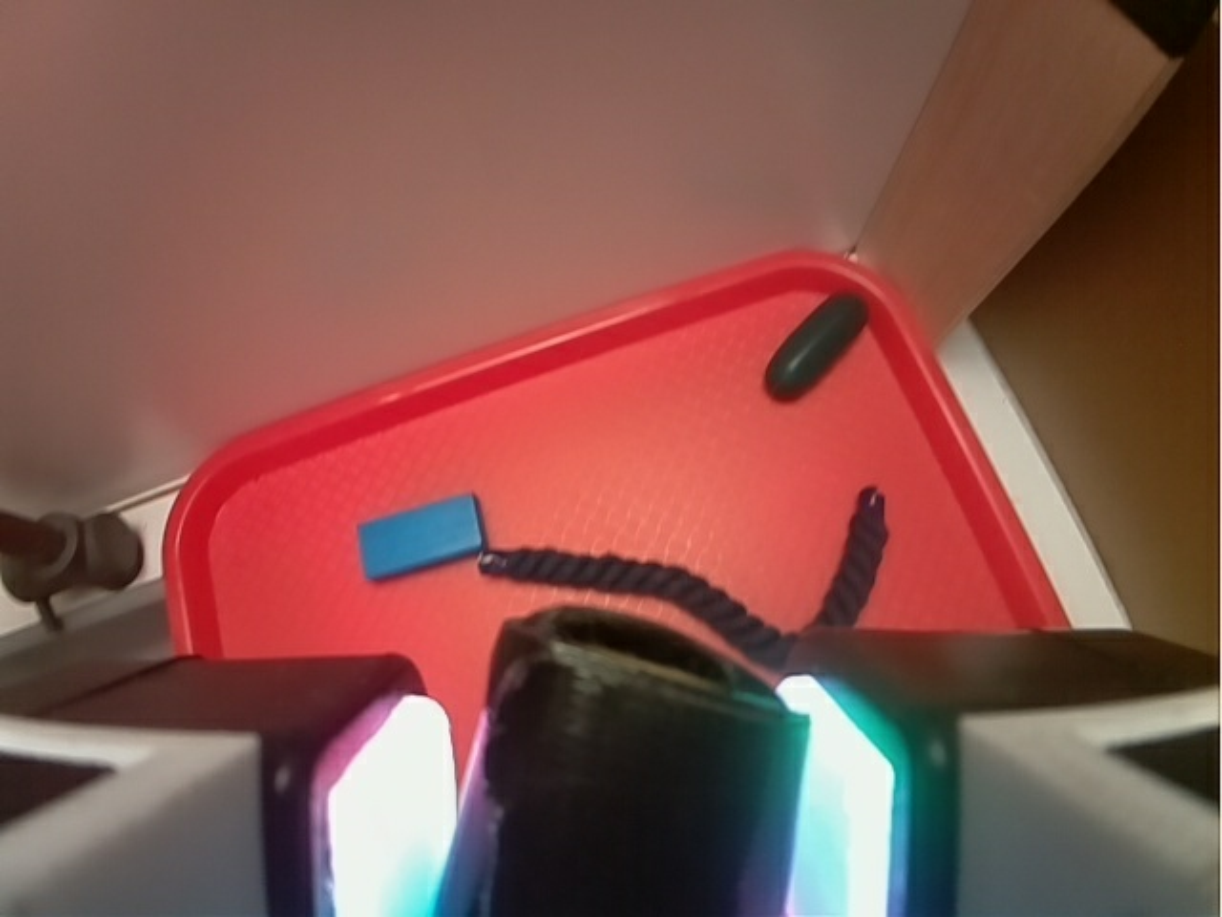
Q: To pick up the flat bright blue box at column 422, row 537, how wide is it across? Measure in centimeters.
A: 3.1 cm
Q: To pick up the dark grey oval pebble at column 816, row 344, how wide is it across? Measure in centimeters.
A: 2.7 cm
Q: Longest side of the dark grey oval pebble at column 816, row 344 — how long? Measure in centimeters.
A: 7.0 cm
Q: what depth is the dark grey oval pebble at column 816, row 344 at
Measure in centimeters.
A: 32.1 cm
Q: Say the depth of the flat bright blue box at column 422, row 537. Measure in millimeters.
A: 317 mm
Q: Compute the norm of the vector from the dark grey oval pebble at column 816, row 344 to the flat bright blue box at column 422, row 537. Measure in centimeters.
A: 22.3 cm
